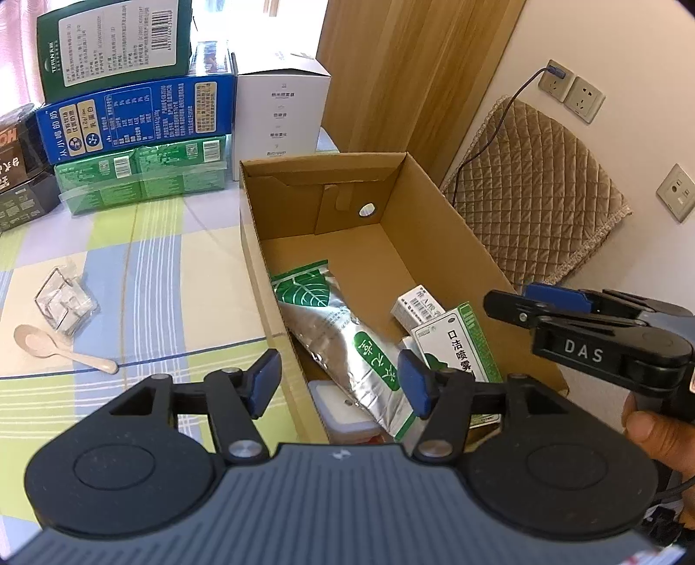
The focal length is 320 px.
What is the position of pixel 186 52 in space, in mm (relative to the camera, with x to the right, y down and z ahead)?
(-180, -263, 278)

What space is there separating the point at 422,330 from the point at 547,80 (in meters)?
0.708

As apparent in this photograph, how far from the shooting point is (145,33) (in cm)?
23.3

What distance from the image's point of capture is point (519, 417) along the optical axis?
0.216ft

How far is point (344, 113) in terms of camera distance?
65.5 cm

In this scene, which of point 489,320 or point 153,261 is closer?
point 489,320

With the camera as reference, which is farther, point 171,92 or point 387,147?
point 387,147

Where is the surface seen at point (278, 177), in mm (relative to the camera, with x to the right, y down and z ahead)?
(-69, -111, 343)

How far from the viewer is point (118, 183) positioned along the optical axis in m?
0.365

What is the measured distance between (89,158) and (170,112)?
0.441 feet

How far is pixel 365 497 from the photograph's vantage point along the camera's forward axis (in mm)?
48

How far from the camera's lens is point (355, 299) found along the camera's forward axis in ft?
1.312

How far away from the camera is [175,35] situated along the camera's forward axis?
25.4 centimetres

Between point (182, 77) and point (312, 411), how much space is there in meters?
0.386

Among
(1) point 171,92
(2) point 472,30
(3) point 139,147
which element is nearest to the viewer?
(1) point 171,92

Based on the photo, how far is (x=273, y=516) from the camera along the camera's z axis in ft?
0.139

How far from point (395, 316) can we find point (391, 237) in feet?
0.467

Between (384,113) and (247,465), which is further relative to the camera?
(384,113)

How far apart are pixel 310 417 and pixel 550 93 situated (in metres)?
0.819

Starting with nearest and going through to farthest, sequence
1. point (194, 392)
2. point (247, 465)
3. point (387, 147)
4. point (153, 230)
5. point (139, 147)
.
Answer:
1. point (247, 465)
2. point (194, 392)
3. point (139, 147)
4. point (153, 230)
5. point (387, 147)

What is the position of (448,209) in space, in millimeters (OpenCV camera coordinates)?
(120, -76, 341)

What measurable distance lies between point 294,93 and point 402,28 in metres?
0.341

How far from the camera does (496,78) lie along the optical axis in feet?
2.234
